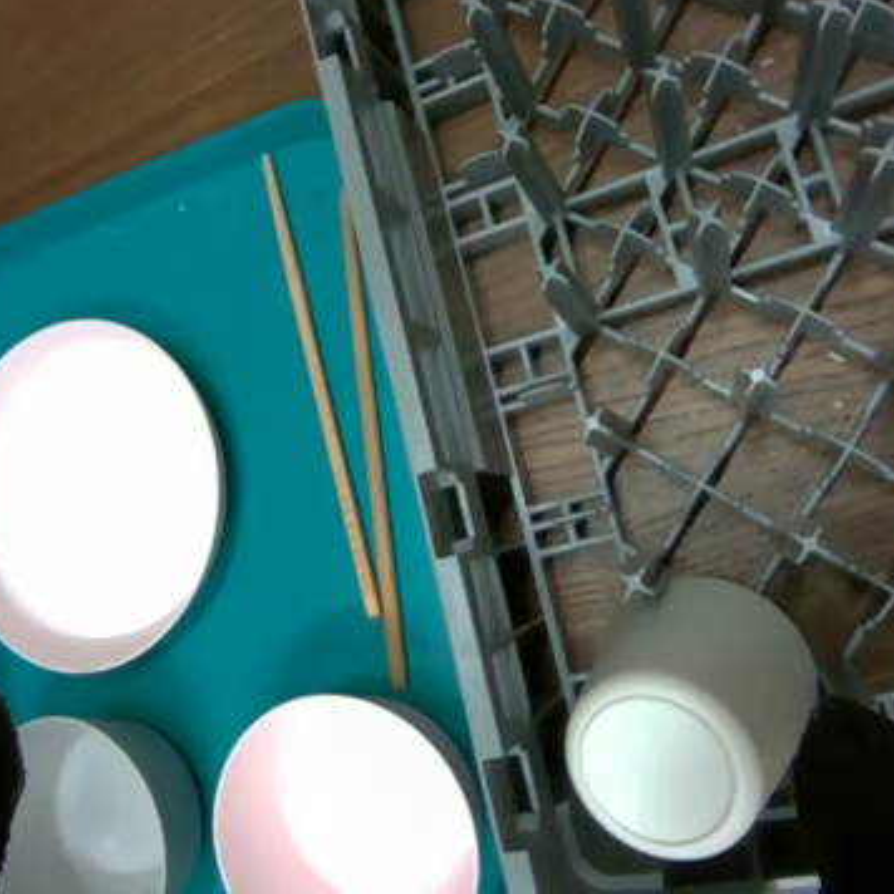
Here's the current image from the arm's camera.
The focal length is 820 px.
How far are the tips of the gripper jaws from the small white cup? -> 16.0 centimeters
